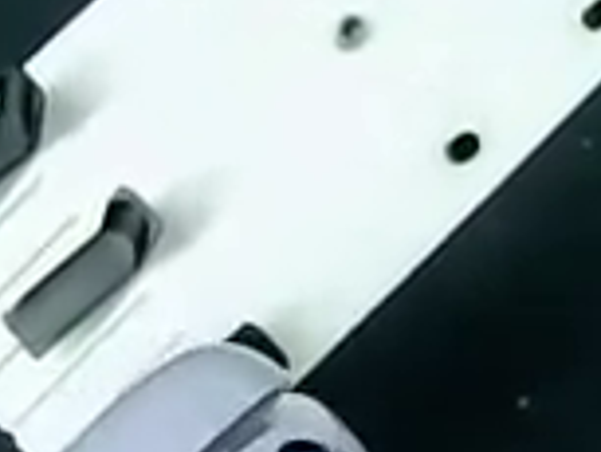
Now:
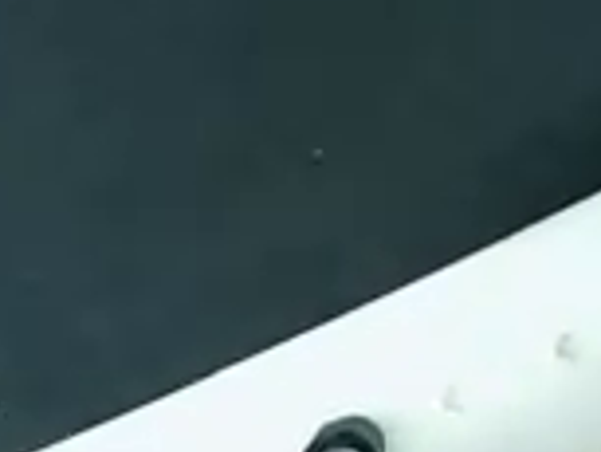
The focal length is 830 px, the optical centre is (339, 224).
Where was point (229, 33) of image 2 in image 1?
out of view
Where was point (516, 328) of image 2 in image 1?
out of view
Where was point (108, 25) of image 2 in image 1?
out of view
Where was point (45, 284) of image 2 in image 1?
out of view
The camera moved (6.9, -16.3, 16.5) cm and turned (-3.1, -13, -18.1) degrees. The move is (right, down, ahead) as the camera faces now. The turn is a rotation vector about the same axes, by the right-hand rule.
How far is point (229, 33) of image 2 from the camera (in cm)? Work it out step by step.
In image 1: out of view, so can't triangulate
Depth by eye: about 14.6 cm
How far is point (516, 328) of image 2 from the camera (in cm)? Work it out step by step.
In image 1: out of view, so can't triangulate
Depth by eye: about 13.0 cm
